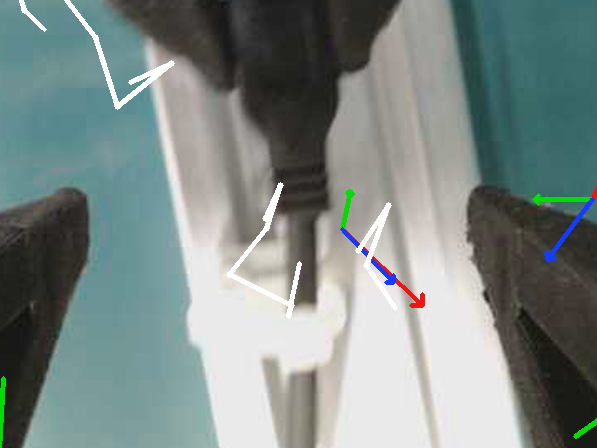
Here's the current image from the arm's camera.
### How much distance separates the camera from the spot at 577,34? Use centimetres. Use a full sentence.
The spot at 577,34 is at a depth of 23.5 cm.

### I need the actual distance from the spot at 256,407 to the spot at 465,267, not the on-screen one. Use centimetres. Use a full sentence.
The distance separating the spot at 256,407 and the spot at 465,267 is roughly 5.5 cm.

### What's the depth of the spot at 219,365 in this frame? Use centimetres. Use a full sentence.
Relative to the camera, the spot at 219,365 sits at a depth of 23.8 cm.

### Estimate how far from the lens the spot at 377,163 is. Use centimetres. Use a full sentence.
In this image, the depth of the spot at 377,163 is roughly 22.9 cm.

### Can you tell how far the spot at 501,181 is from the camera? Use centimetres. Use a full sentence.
The camera depth at the spot at 501,181 is 23.9 cm.

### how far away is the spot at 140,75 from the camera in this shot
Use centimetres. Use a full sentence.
The spot at 140,75 sits 23.2 cm from the camera.

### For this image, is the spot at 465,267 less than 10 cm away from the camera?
Nope

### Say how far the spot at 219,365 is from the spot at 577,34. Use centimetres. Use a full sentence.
Between the spot at 219,365 and the spot at 577,34, the distance is 10.7 cm.

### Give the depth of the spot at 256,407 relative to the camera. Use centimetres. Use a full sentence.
The estimated depth of the spot at 256,407 from the camera is 23.9 cm.

